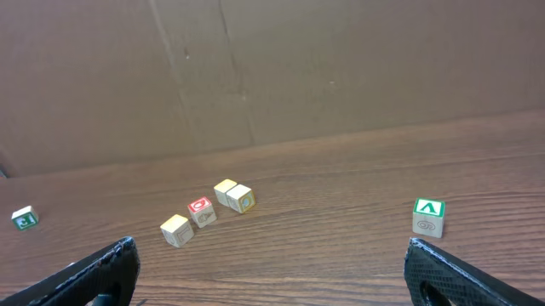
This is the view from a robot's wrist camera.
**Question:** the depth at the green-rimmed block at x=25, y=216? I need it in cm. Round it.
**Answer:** 52

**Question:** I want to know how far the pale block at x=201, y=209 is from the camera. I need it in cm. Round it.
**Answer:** 41

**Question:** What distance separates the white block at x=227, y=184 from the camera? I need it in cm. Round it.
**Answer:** 46

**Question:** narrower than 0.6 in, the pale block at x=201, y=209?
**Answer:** no

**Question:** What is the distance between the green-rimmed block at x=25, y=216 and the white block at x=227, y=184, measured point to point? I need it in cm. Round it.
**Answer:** 41

